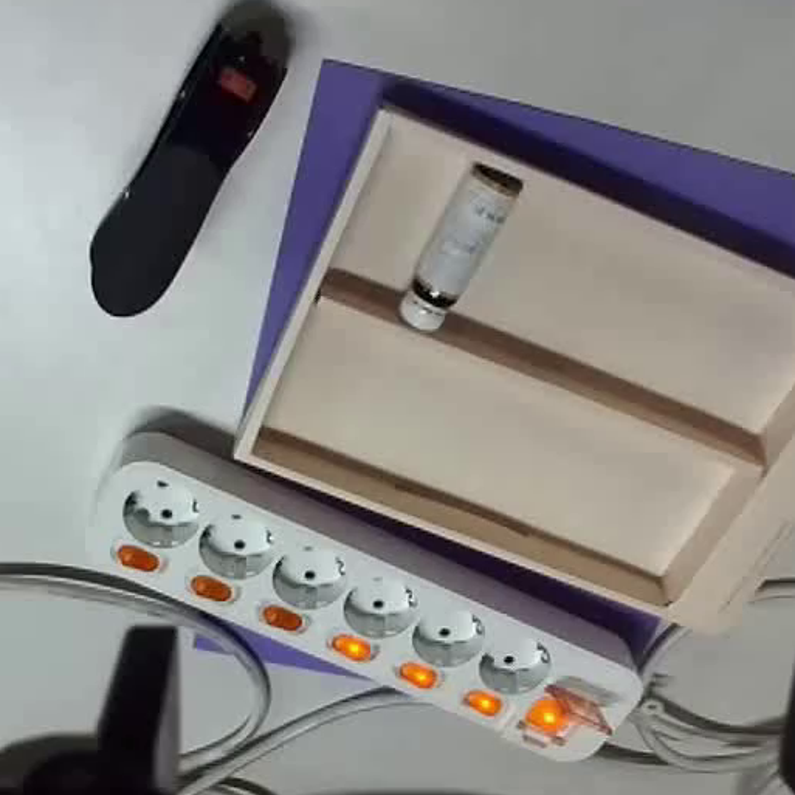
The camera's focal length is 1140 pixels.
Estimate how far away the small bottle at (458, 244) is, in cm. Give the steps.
Physical size ≈ 7.9 cm
Edge pixels: (413, 328), (499, 171)
Apparent size = √((499 - 413)² + (328 - 171)²) = 179 px
Distance from the camera = focal length · physical size / apparent size = 1140 · 7.9 / 179 = 50.3 cm
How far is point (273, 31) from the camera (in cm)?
48.4
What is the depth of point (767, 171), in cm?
51.6
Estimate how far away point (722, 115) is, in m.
0.505
